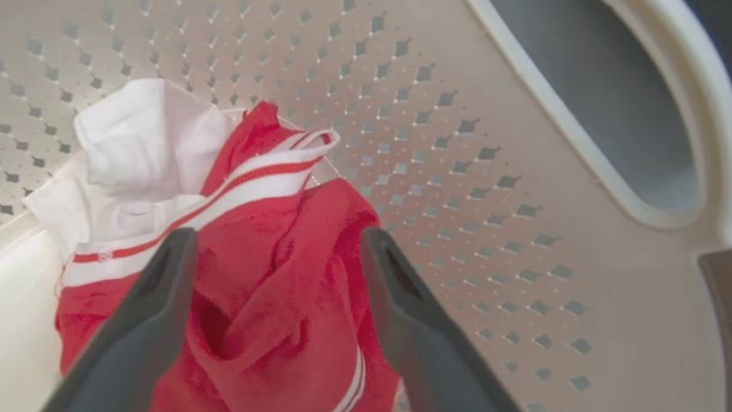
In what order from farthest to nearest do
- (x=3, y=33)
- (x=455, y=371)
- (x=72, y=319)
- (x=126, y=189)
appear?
(x=126, y=189) > (x=72, y=319) > (x=3, y=33) > (x=455, y=371)

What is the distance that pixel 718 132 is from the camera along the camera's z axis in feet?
0.36

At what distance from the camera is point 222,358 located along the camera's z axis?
5.24 inches

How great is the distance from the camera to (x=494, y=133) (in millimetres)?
160

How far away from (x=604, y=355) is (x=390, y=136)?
11.0 cm

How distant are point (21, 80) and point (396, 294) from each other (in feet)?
0.50

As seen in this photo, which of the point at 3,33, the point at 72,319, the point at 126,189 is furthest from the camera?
the point at 126,189

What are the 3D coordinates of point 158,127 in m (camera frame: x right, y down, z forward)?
(-0.096, -0.037, 0.191)

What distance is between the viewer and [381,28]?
0.16 meters

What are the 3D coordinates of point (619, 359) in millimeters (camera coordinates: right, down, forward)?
(78, 48, 147)

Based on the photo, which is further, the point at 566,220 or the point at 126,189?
the point at 126,189

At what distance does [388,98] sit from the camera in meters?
0.18

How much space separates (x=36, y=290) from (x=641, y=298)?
9.92 inches

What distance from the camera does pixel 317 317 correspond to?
140 mm

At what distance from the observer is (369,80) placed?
18.1cm

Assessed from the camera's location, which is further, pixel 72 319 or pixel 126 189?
pixel 126 189

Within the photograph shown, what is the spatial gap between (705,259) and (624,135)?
10.24 inches

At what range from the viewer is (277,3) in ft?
0.54

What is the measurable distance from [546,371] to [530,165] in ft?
0.24

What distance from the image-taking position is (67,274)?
16.5 centimetres

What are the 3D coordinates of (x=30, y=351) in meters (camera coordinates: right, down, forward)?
(-0.165, 0.073, 0.190)

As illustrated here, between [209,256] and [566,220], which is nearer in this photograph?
[209,256]
